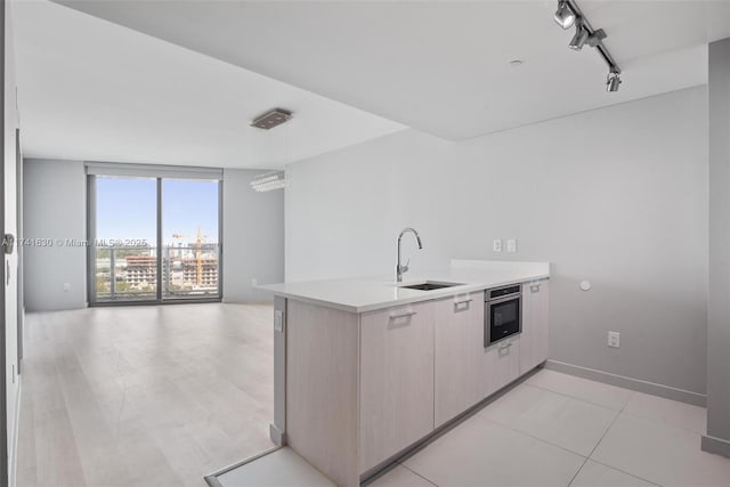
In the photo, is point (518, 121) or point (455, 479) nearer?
point (455, 479)

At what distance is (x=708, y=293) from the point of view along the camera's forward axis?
2168 mm

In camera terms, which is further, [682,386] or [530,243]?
[530,243]

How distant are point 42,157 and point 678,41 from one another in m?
8.26

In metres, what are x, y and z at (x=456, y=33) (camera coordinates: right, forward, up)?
(0.48, 1.99, 1.10)

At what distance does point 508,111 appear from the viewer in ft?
10.4

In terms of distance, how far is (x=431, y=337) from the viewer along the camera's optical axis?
2105 mm

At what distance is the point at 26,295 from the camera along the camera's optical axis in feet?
20.6

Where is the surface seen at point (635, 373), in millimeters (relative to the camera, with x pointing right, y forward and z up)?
(2149, 3002, -1032)

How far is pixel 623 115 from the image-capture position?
3.04 metres

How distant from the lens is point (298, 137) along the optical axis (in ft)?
16.5

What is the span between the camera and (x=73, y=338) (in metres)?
4.56

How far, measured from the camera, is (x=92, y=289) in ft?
22.3

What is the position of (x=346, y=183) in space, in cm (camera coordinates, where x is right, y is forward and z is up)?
(-28, 559, 89)

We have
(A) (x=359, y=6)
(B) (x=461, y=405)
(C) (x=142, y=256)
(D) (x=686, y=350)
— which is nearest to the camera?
(A) (x=359, y=6)

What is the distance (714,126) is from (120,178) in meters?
7.91

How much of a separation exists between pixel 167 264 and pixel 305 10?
6.42 meters

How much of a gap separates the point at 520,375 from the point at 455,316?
118cm

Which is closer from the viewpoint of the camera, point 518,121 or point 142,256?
point 518,121

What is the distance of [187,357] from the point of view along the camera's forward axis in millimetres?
3783

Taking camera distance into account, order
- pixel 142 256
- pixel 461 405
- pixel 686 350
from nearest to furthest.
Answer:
1. pixel 461 405
2. pixel 686 350
3. pixel 142 256

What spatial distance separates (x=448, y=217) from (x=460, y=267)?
593mm

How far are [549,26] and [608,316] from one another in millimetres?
2360
